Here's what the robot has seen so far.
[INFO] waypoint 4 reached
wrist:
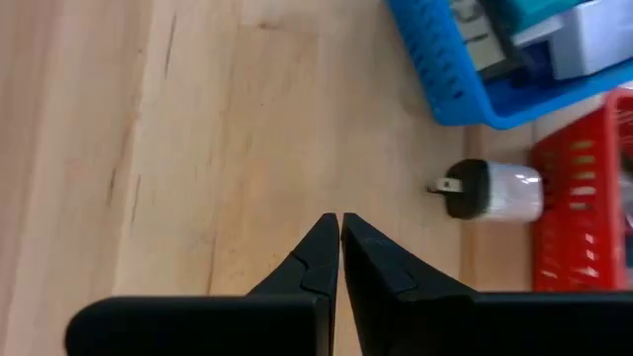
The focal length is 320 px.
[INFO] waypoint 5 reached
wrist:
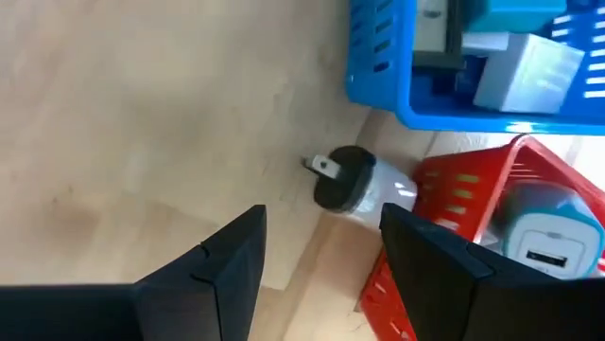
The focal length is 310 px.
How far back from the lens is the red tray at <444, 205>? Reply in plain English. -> Along the camera's viewing axis, the red tray at <444, 205> is 0.14m out.
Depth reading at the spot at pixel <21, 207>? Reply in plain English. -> The range from the camera to the spot at pixel <21, 207> is 0.11m.
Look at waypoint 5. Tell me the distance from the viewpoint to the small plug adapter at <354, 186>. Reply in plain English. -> The distance from the camera to the small plug adapter at <354, 186> is 0.13m.
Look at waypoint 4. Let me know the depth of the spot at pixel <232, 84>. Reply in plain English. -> The image puts the spot at pixel <232, 84> at a depth of 0.18m.
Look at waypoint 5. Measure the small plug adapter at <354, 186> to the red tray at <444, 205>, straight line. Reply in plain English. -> The distance of the small plug adapter at <354, 186> from the red tray at <444, 205> is about 0.04m.
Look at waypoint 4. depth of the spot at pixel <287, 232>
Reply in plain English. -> The distance between the lens and the spot at pixel <287, 232> is 0.17m.
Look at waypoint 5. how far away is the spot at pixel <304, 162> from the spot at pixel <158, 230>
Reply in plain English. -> The spot at pixel <304, 162> lies at a distance from the spot at pixel <158, 230> of about 0.07m.
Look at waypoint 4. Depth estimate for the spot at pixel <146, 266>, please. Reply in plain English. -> The range from the camera to the spot at pixel <146, 266> is 0.16m.
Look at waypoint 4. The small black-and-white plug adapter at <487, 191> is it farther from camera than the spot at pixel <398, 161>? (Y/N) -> N.
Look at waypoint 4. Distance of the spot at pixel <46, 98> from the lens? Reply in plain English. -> The camera depth at the spot at pixel <46, 98> is 0.16m.
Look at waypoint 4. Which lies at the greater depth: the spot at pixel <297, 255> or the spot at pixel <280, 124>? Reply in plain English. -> Checking the spot at pixel <297, 255> against the spot at pixel <280, 124>, the farther from the camera turns out to be the spot at pixel <280, 124>.
